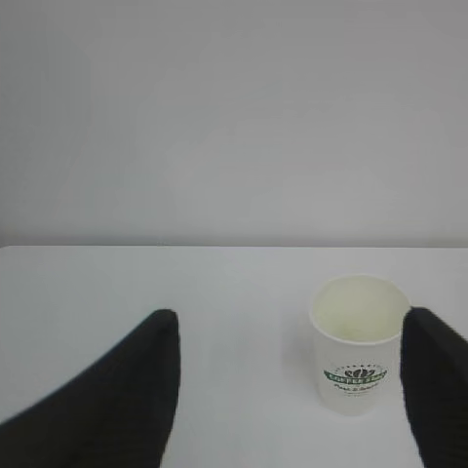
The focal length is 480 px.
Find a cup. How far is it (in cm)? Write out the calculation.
Location: (358, 311)
Opposite edges: (340, 413), (366, 276)
Size in pixels = sqrt((366 - 340)^2 + (413 - 276)^2) = 139 px
Physical size ≈ 13.1 cm
Depth = focal length * physical size / size in pixels = 480 * 13.1 / 139 = 45.2 cm
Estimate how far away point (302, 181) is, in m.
0.632
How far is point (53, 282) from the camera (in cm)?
59.4
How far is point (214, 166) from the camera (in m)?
0.616
